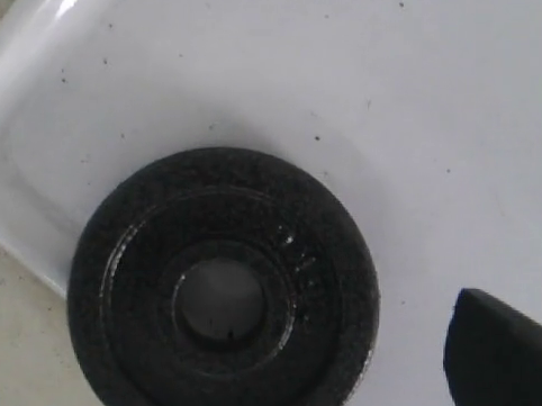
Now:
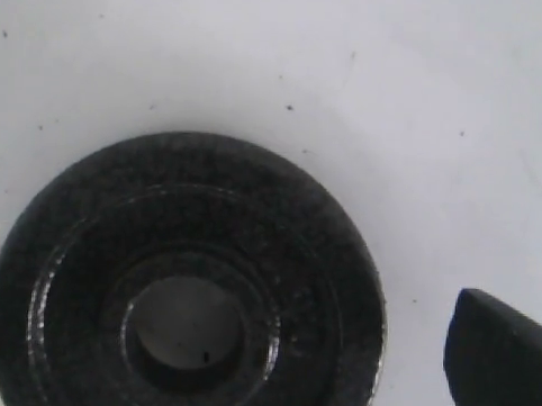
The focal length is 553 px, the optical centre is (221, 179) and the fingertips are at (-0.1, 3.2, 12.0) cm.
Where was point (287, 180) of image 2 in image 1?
[312, 191]
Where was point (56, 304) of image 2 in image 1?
[124, 271]
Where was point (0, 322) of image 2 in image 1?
[80, 281]
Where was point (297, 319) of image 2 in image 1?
[309, 303]
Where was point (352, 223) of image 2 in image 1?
[359, 230]
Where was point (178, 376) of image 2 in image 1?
[210, 342]
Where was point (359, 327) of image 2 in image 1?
[358, 312]
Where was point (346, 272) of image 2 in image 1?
[351, 267]
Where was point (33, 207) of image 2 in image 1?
[116, 193]
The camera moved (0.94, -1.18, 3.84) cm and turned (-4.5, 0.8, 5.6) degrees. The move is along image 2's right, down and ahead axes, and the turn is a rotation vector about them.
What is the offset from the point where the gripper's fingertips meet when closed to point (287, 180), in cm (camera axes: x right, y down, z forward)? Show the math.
Same point in image 1: (312, 191)
Lens distortion: small
With the camera's turn undone = (312, 191) rotated by (4.5, -0.8, -5.6) degrees = (303, 139)
Parallax in y = 139 - 180 = -41 px
Pixels from centre = 139 - 179 = -40 px
Depth = (focal length · move down - pixels from centre · move ahead) / parallax = (553 · (-1.18) - (-40) · 3.84) / (-41) = (-652.54 - (-153.6)) / (-41) = -498.94 / (-41) = 12.2 cm
Right of the camera = (x - centre x) · depth / focal length = (287 - 221) · 12.2 / 553 = 1.5 cm
Down from the camera = (y - centre y) · depth / focal length = (180 - 179) · 12.2 / 553 = 0.0 cm
From the fingertips = (right, down, depth) - fingertips = (1.5, 0.0, 12.2) - (-0.1, 3.2, 12.0) = (1.6, -3.2, 0.2) cm
If I closed now, would that point be between the fingertips? no
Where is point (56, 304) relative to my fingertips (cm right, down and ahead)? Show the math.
Same point in image 1: (124, 271)
Lens distortion: small
With the camera's turn undone = (124, 271) rotated by (4.5, -0.8, -5.6) degrees = (124, 236)
Parallax in x = 124 - 56 = 68 px
Pixels from centre = 124 - 221 = -97 px
Depth = (focal length · move right - pixels from centre · move ahead) / parallax = (553 · 0.94 - (-97) · 3.84) / 68 = (519.82 - (-372.48)) / 68 = 892.3 / 68 = 13.1 cm
Right of the camera = (x - centre x) · depth / focal length = (56 - 221) · 13.1 / 553 = -3.9 cm
Down from the camera = (y - centre y) · depth / focal length = (304 - 179) · 13.1 / 553 = 3.0 cm
From the fingertips = (right, down, depth) - fingertips = (-3.9, 3.0, 13.1) - (-0.1, 3.2, 12.0) = (-3.8, -0.2, 1.1) cm
If I closed now, would that point be between the fingertips? maybe
